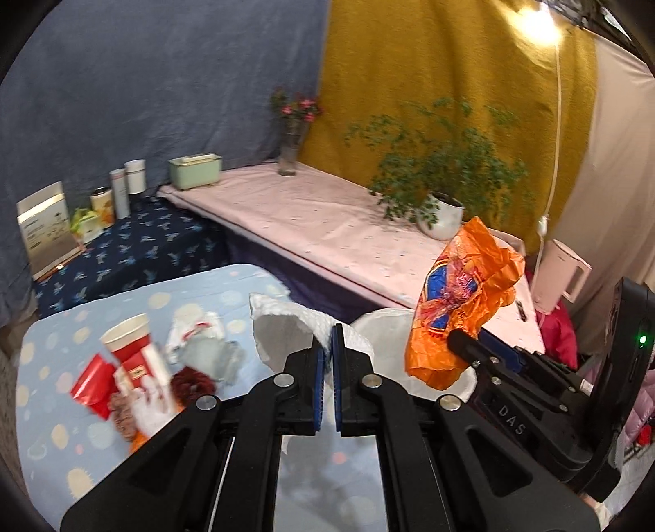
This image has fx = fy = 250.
| the pink-covered bench at (327,229) z distance from camera | 73.7 centimeters |
| farther from viewpoint point (189,363) vs point (534,260) | point (534,260) |
| viewer distance to the green box | 80.4 centimeters |
| pixel of the vase | (290,151) |
| depth separation point (473,196) to point (264,179) | 41.7 centimeters |
